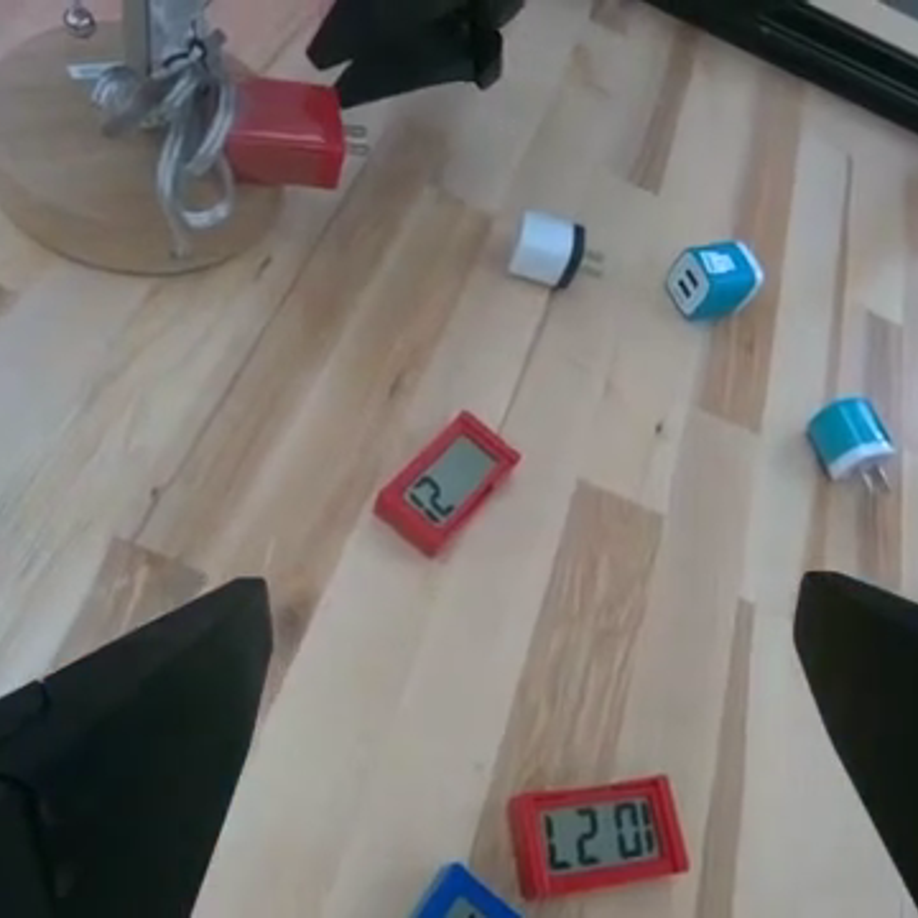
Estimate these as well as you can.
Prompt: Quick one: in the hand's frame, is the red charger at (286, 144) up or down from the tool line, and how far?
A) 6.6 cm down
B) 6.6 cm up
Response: B)

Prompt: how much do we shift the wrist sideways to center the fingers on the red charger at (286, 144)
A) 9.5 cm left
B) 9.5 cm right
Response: A)

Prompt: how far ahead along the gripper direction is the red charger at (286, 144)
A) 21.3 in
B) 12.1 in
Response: B)

